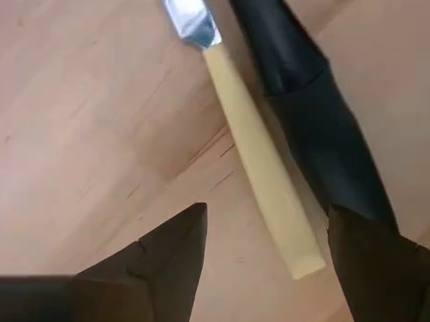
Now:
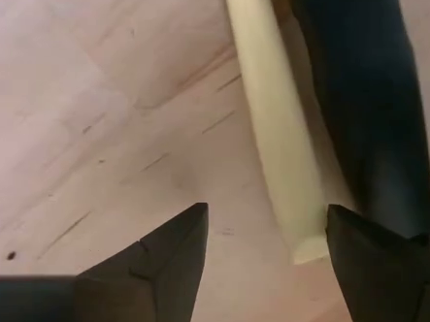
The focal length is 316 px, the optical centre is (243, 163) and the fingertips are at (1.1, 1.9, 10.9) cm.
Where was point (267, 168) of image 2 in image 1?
[262, 203]
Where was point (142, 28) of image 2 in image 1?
[161, 120]
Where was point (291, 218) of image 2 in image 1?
[287, 242]
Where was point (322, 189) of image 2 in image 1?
[307, 223]
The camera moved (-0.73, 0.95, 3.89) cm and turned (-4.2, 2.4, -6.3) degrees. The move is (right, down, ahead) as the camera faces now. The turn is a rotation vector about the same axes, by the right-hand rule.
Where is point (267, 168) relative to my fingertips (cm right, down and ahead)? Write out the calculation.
Same point in image 1: (262, 203)
Lens distortion: small
Corrected for the turn = (262, 203) rotated by (4.2, -2.4, 6.3) degrees = (245, 181)
Shift in x = 245 - 267 = -22 px
Pixels from centre = 245 - 243 = 2 px
Depth = (focal length * move right - pixels from centre * move ahead) / shift = (316 * (-0.73) - 2 * 3.89) / (-22) = (-230.68 - 7.78) / (-22) = -238.46 / (-22) = 10.8 cm
Right of the camera = (x - centre x) * depth / focal length = (267 - 243) * 10.8 / 316 = 0.8 cm
Down from the camera = (y - centre y) * depth / focal length = (168 - 163) * 10.8 / 316 = 0.2 cm
From the fingertips = (right, down, depth) - fingertips = (0.8, 0.2, 10.8) - (1.1, 1.9, 10.9) = (-0.3, -1.7, -0.1) cm
Would closing now pinch that exact spot? maybe
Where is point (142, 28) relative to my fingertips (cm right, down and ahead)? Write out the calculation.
Same point in image 1: (161, 120)
Lens distortion: small
Corrected for the turn = (161, 120) rotated by (4.2, -2.4, 6.3) degrees = (152, 86)
Shift in y = 86 - 28 = 58 px
Pixels from centre = 86 - 163 = -77 px
Depth = (focal length * move down - pixels from centre * move ahead) / shift = (316 * 0.95 - (-77) * 3.89) / 58 = (300.2 - (-299.53)) / 58 = 599.73 / 58 = 10.3 cm
Right of the camera = (x - centre x) * depth / focal length = (142 - 243) * 10.3 / 316 = -3.3 cm
Down from the camera = (y - centre y) * depth / focal length = (28 - 163) * 10.3 / 316 = -4.4 cm
From the fingertips = (right, down, depth) - fingertips = (-3.3, -4.4, 10.3) - (1.1, 1.9, 10.9) = (-4.4, -6.3, -0.6) cm
Would closing now pinch that exact spot? no
